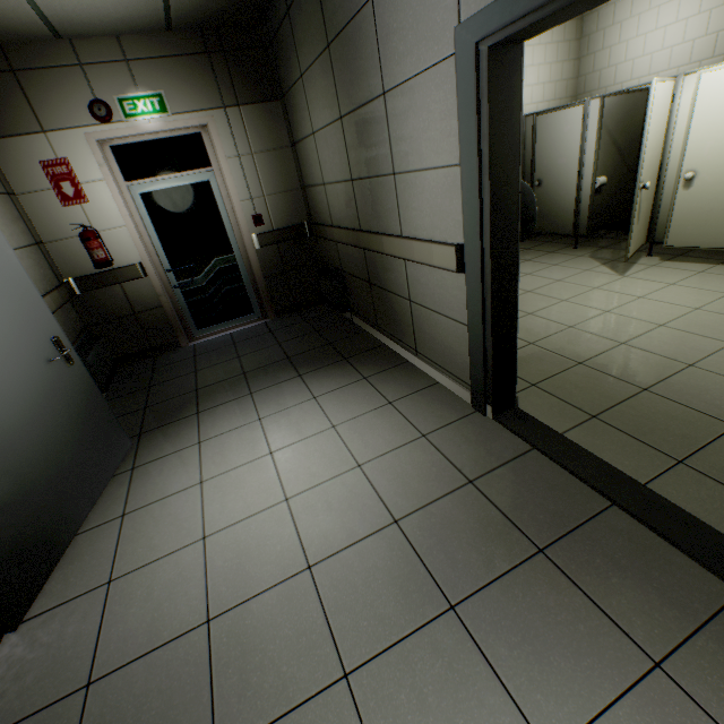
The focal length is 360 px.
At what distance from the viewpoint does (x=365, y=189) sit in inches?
124

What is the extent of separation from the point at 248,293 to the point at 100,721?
4540 mm

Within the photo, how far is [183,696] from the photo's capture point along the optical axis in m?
1.44

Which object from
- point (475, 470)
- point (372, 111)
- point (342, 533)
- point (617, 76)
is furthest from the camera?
point (617, 76)

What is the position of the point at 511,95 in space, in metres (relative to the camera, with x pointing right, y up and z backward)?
(0.71, 1.27, -1.73)

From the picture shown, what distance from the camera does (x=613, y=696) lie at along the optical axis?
4.01 feet

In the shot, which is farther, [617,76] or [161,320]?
[617,76]

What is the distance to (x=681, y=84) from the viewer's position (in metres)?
3.92

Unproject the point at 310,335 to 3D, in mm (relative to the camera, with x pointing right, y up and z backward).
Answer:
(-644, 332, -4527)

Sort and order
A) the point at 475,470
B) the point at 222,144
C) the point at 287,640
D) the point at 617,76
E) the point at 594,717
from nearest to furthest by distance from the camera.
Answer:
the point at 594,717 < the point at 287,640 < the point at 475,470 < the point at 222,144 < the point at 617,76

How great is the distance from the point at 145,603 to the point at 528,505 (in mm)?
2021

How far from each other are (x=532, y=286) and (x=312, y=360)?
295 cm

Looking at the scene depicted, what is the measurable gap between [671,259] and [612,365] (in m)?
2.92

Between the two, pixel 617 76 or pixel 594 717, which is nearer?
pixel 594 717

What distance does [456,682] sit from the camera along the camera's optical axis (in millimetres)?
1328

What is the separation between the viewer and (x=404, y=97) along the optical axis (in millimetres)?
2252

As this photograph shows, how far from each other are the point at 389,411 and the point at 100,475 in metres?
2.14

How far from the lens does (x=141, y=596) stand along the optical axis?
1851 millimetres

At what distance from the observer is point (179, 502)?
2.39 m

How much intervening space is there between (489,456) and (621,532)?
0.73 meters

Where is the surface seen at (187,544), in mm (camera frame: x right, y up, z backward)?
(-1005, -1051, -2082)

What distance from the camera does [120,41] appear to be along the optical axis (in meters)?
3.67

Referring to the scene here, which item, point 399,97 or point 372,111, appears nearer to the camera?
point 399,97
